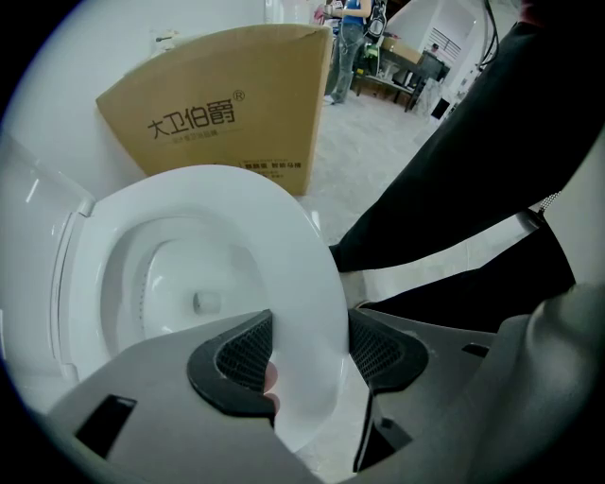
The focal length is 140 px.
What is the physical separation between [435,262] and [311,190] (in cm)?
74.1

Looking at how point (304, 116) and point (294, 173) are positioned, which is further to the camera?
point (294, 173)

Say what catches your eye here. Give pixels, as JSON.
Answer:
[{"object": "toilet seat", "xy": [317, 283]}, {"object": "toilet bowl", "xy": [180, 283]}]

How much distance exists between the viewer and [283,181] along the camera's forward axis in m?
0.56

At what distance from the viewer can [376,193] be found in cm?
69.0

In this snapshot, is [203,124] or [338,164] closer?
[203,124]

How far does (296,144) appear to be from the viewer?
41.4 centimetres

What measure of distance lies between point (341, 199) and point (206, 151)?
1.947 ft

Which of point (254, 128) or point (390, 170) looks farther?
point (390, 170)

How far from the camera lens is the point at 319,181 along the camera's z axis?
68.5 centimetres

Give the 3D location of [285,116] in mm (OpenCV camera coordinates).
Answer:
(-57, -347, 328)

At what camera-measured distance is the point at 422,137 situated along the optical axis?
110.0 centimetres

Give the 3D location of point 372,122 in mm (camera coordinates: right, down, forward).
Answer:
(627, -1098, 1040)

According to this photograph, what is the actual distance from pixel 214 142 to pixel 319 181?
1.617ft

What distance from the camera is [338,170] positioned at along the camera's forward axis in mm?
727

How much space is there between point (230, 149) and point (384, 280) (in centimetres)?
76.5

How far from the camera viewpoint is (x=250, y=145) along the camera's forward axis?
1.311 feet

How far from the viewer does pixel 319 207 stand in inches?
24.90
